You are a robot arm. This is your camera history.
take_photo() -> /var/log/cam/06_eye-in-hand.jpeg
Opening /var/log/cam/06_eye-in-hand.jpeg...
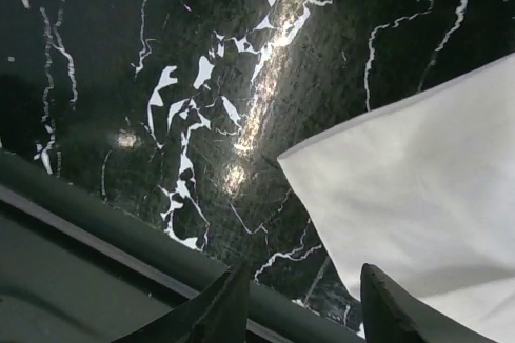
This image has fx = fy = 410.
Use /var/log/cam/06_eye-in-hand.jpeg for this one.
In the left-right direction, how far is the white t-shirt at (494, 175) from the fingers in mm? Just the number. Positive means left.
-75
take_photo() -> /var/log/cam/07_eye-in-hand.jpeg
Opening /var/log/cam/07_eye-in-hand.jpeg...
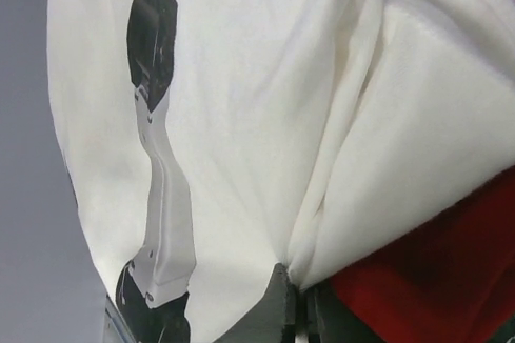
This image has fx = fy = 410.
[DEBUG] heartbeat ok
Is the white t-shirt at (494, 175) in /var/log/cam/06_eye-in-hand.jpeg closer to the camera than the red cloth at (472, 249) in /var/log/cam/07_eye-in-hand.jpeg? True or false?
False.
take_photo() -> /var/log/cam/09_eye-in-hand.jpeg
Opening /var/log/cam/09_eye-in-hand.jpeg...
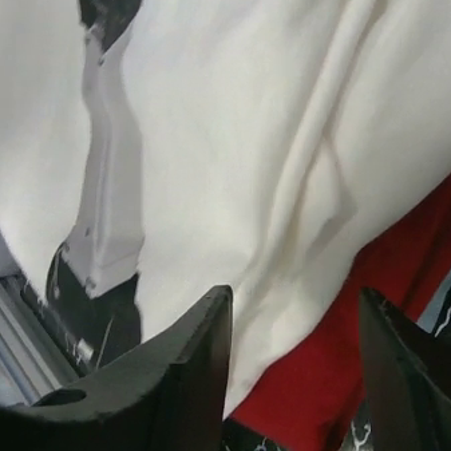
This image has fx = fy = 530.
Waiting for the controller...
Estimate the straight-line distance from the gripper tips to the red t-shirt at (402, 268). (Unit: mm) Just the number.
40
